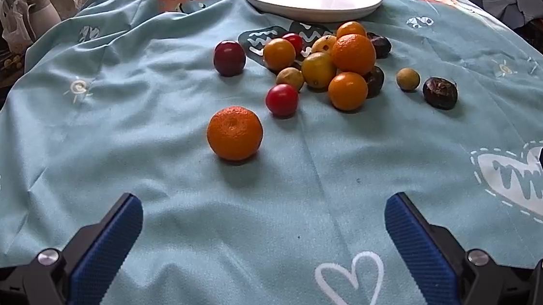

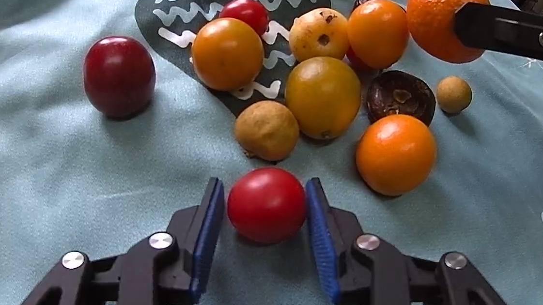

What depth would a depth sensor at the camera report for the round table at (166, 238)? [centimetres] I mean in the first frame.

18.3 cm

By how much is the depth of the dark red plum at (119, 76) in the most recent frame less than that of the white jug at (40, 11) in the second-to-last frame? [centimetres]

67.5 cm

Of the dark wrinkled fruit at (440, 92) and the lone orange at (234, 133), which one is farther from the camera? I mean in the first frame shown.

The dark wrinkled fruit

